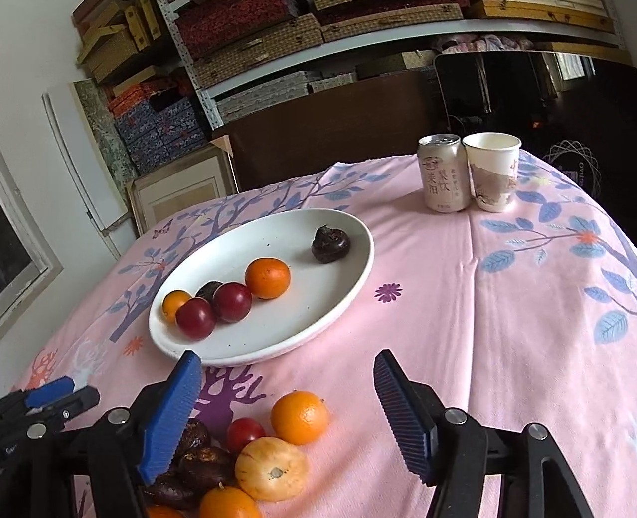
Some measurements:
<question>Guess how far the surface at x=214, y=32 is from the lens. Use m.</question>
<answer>0.864m</answer>
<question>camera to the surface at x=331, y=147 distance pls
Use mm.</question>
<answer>1126mm</answer>
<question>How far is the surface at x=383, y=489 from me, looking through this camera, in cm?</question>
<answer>13.9cm</answer>
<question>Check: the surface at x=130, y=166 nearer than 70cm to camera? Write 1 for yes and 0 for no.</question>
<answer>0</answer>
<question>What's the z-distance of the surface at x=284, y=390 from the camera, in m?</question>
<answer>0.222m</answer>
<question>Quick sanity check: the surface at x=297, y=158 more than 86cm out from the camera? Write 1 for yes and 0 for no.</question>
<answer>1</answer>
